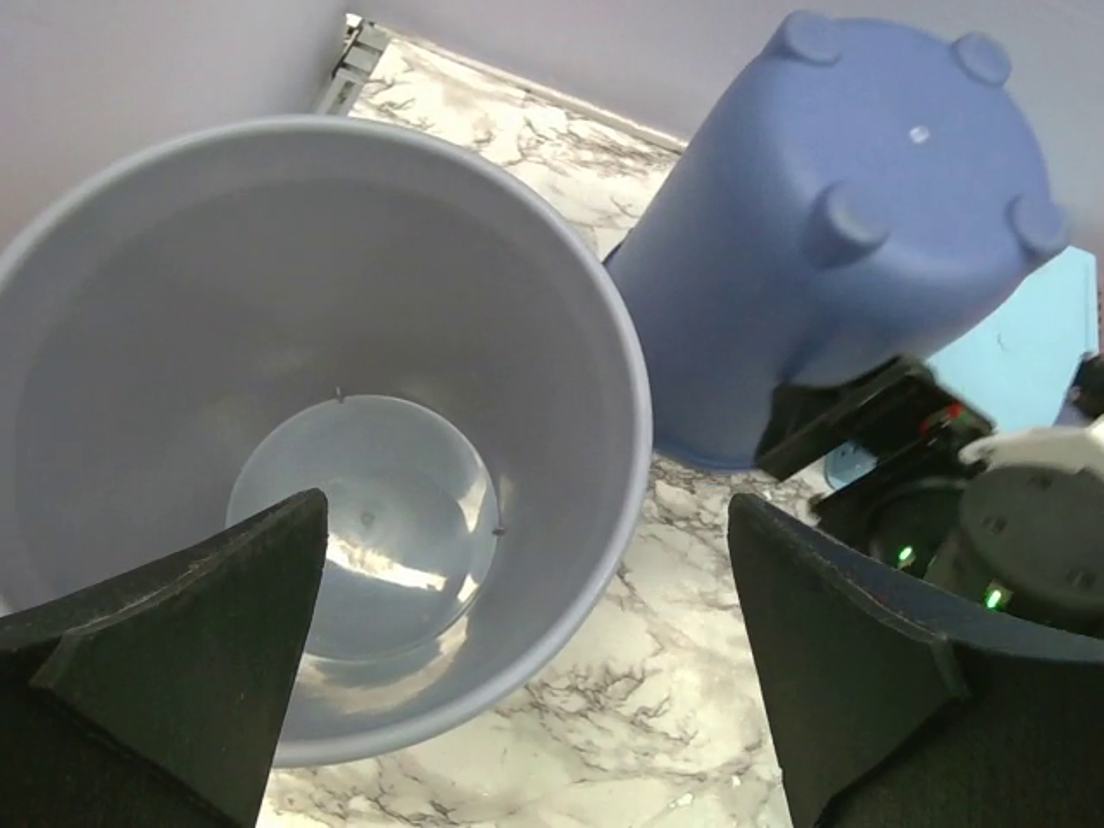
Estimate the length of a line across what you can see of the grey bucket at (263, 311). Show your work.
True size ≈ 24.4 cm
Edges: (325, 119), (325, 761)
Size in the image = 761 - 119 = 642 px
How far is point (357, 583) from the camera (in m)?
0.486
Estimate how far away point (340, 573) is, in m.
0.486
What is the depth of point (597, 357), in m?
0.296
